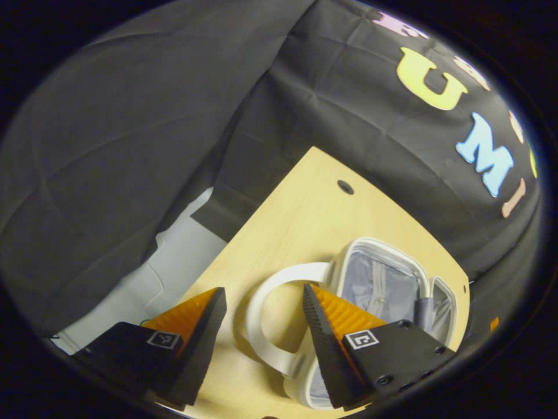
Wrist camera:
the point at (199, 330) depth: 0.07 metres
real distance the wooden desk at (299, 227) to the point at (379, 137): 0.71 metres
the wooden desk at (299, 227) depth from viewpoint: 0.34 metres
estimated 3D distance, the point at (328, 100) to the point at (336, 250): 0.79 metres
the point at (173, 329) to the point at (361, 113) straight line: 0.96 metres
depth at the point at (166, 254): 0.88 metres
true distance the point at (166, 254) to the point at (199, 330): 1.02 metres
